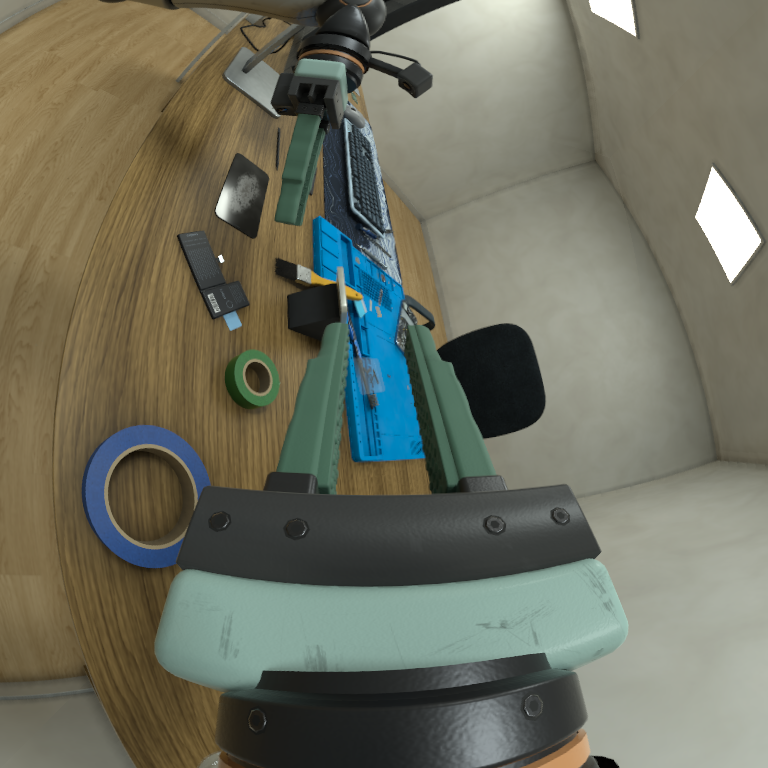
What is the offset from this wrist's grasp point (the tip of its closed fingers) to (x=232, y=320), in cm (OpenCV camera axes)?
(-16.7, -4.9, 17.9)

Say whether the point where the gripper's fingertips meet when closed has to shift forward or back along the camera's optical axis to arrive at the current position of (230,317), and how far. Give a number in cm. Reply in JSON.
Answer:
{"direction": "forward", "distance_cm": 17.7}

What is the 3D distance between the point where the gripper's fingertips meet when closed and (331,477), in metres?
0.096

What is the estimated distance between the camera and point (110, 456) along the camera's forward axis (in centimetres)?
18.1

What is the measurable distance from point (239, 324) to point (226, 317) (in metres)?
0.019

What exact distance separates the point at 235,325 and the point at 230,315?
1.3 centimetres

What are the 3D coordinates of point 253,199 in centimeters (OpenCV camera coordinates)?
(-18.9, -26.7, 40.7)

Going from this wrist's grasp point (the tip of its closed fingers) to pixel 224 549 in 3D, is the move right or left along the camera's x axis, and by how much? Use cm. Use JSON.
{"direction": "left", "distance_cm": 2.5}

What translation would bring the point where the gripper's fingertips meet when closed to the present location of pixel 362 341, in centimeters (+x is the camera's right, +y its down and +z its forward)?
(-3.2, -4.8, 38.7)

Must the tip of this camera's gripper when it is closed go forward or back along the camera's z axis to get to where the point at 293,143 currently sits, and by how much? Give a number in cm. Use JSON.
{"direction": "forward", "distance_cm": 5.1}

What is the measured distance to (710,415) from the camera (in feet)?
6.831

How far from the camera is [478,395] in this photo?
4.271 feet

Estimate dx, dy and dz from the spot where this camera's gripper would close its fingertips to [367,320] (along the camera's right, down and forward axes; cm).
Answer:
(-2.7, -9.5, 44.4)

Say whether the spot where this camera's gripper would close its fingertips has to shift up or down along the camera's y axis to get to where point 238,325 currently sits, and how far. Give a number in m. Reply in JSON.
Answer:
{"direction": "up", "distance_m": 0.044}

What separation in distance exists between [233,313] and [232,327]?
18mm

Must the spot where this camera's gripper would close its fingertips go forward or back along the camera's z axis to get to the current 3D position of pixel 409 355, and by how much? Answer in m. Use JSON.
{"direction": "back", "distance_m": 0.018}

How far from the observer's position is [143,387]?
23.9 centimetres

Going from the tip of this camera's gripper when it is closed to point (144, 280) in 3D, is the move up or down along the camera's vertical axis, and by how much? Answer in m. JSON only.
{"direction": "up", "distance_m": 0.077}

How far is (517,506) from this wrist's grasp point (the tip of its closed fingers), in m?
0.120

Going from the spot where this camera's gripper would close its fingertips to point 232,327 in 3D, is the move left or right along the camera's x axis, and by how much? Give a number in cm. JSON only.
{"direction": "left", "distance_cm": 16.6}
